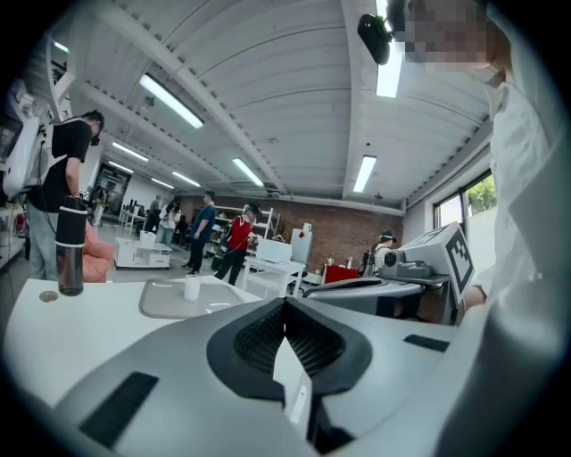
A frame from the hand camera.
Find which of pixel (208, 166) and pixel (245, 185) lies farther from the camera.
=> pixel (245, 185)
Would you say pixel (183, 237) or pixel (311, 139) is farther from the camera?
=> pixel (183, 237)
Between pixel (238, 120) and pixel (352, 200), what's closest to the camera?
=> pixel (238, 120)
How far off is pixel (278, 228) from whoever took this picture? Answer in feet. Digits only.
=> 14.9
